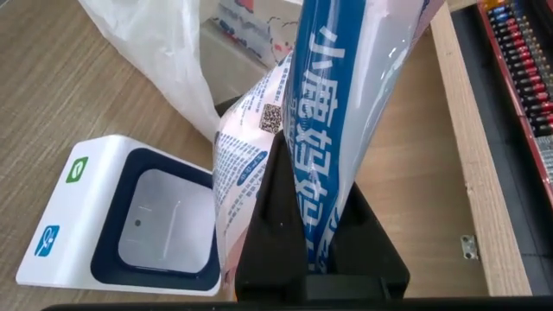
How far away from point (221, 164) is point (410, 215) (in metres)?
0.386

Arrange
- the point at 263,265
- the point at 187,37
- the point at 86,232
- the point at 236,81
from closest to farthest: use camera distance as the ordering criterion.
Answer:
the point at 263,265, the point at 86,232, the point at 187,37, the point at 236,81

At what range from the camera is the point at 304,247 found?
69mm

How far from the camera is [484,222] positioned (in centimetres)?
24.8

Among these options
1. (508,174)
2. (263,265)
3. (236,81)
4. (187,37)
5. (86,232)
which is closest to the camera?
(263,265)

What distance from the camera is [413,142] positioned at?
47.8 cm

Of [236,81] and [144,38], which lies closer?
[144,38]

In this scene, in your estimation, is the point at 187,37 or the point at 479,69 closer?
the point at 187,37

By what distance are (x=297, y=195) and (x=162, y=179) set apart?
15.7 centimetres

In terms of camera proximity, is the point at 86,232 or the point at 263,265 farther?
the point at 86,232

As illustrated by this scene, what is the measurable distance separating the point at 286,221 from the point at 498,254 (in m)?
0.247

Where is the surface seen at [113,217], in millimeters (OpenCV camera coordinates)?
(-99, 40, 172)

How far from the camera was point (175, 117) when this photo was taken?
0.295m

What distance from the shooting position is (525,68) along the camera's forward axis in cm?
220.1

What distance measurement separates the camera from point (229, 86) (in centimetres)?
37.7

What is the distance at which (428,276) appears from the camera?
36.8cm

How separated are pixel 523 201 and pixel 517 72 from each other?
1.080m

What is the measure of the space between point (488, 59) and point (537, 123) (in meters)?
0.801

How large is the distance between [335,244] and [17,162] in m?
0.221

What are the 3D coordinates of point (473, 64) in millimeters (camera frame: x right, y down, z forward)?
(1791, -798, 2524)

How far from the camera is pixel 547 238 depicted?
5.524 ft

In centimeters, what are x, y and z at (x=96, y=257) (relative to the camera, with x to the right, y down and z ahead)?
(-10.2, 6.0, 15.9)

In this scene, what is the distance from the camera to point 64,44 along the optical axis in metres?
0.223
